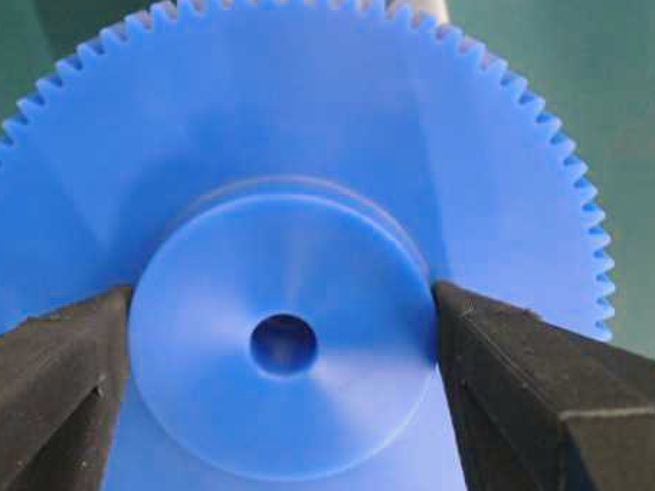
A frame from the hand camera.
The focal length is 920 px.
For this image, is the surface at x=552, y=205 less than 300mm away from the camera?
yes
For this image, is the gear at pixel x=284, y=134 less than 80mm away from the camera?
no
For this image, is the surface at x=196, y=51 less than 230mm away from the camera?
yes
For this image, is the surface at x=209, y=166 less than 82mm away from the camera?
no
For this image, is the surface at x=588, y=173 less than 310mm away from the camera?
yes
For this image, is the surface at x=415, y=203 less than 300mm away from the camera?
yes
